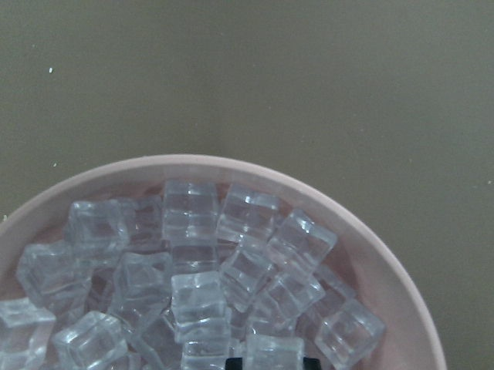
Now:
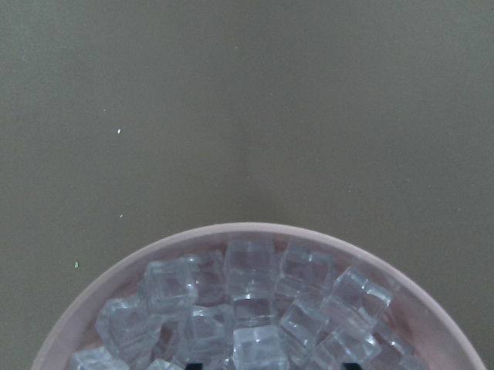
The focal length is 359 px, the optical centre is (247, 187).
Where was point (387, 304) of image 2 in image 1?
[331, 246]
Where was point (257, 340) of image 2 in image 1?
[197, 286]
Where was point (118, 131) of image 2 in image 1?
[50, 69]
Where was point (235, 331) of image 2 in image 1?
[173, 277]
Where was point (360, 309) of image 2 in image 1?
[305, 253]
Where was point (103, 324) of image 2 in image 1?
[24, 273]
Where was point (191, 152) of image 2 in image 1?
[133, 94]
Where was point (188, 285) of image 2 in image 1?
[120, 228]
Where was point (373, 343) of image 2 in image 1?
[317, 288]
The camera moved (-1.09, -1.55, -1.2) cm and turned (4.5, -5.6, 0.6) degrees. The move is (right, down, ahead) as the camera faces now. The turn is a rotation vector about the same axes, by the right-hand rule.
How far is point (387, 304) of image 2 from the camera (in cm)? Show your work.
Same point in image 1: (331, 246)
Lens distortion: small
Corrected for the turn = (331, 246) rotated by (-4.5, 5.6, -0.6) degrees = (372, 276)
Disparity in y = 276 - 304 = -28 px
Pixels from centre = 276 - 187 = 89 px
Depth = (focal length × move down - pixels from centre × move ahead) / disparity = (359 × (-1.55) - 89 × (-1.2)) / (-28) = (-556.45 - (-106.8)) / (-28) = -449.65 / (-28) = 16.1 cm
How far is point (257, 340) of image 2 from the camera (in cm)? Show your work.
Same point in image 1: (197, 286)
Lens distortion: small
Corrected for the turn = (197, 286) rotated by (-4.5, 5.6, -0.6) degrees = (233, 316)
Disparity in x = 233 - 257 = -24 px
Pixels from centre = 233 - 247 = -14 px
Depth = (focal length × move right - pixels from centre × move ahead) / disparity = (359 × (-1.09) - (-14) × (-1.2)) / (-24) = (-391.31 - 16.8) / (-24) = -408.11 / (-24) = 17.0 cm
